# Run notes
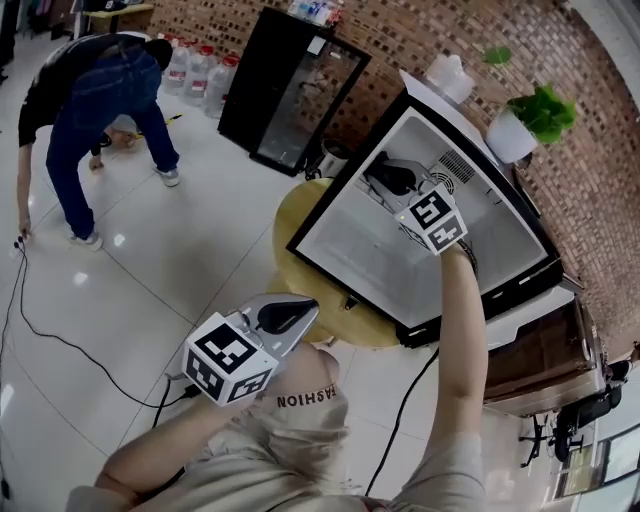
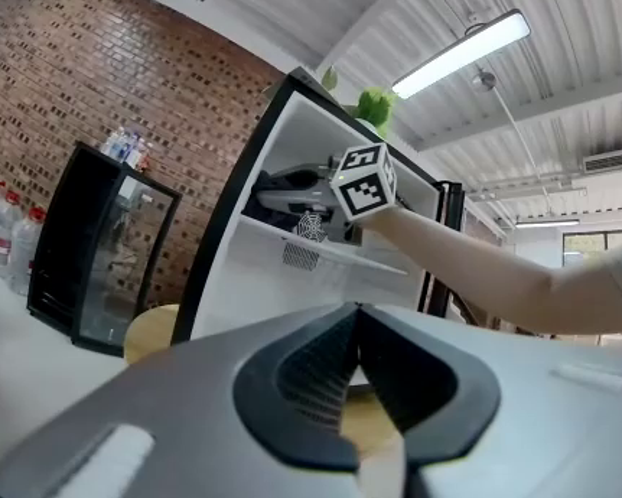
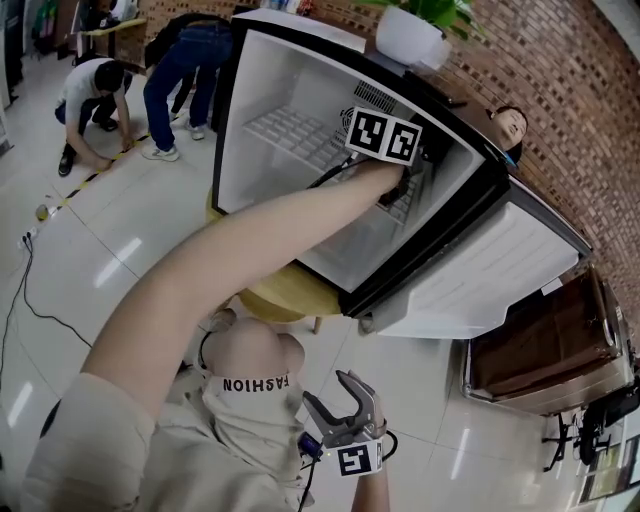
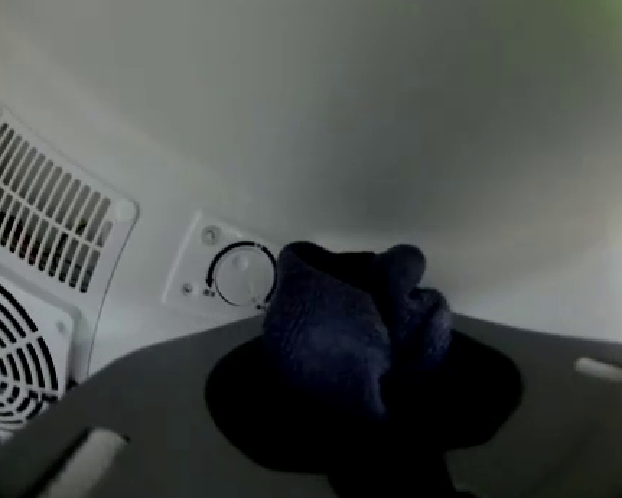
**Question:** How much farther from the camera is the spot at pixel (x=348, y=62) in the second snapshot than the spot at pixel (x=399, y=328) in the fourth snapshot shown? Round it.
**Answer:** 1.6 m

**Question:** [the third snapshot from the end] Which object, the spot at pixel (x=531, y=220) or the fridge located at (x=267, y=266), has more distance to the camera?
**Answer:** the spot at pixel (x=531, y=220)

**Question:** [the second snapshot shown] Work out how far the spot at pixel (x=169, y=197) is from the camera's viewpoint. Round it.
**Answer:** 1.2 m

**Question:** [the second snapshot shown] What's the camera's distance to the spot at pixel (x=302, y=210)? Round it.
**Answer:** 0.3 m

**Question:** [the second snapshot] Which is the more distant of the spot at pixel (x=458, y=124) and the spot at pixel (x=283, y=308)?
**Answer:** the spot at pixel (x=458, y=124)

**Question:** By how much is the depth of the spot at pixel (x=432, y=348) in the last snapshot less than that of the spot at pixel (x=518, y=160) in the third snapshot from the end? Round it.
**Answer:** 1.9 m

